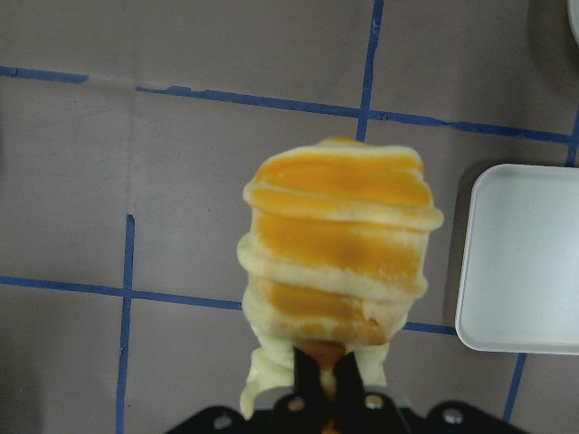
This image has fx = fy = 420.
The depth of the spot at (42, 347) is 51 cm.
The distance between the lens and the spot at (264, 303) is 13 cm.
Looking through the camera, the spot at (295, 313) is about 13 cm away.
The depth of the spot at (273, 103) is 46 cm.
